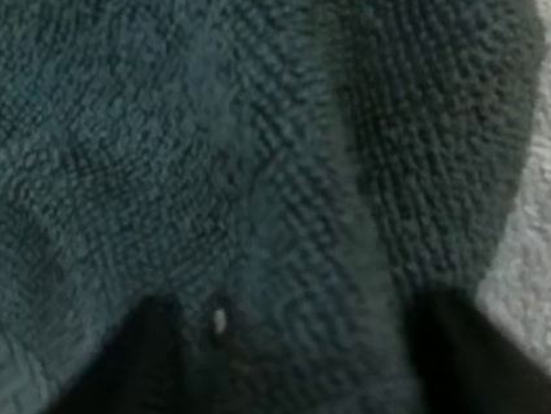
1. How much extra distance from the camera does the point at (56, 88) have compared with the point at (278, 108)? (in cm) Reply in plain English.
The point at (56, 88) is more remote from the camera than the point at (278, 108) by 3.3 cm.
2. Camera distance of the point at (20, 321)? (in cm) Reply in plain English.
The distance from the camera to the point at (20, 321) comes out to 15.7 cm.
3. Kindly provide the distance between the point at (278, 108) and the point at (20, 321). (in cm) Reply in plain English.
The distance separating the point at (278, 108) and the point at (20, 321) is roughly 7.0 cm.
4. How far does the point at (51, 136) lie from the point of view of this shot? (in cm) Reply in plain English.
From where the picture was taken, the point at (51, 136) is about 15.9 cm away.
5. What depth would a depth sensor at the camera report for the point at (39, 241)? (in cm) Reply in plain English.
The camera sees the point at (39, 241) at a depth of 15.9 cm.
6. Can you tell how far the point at (17, 236) is from the camera? (in cm) Reply in plain English.
The photo places the point at (17, 236) at a depth of 16.1 cm.
7. the depth at the point at (9, 291)? (in cm) Reply in plain English.
The point at (9, 291) sits 16.0 cm from the camera.
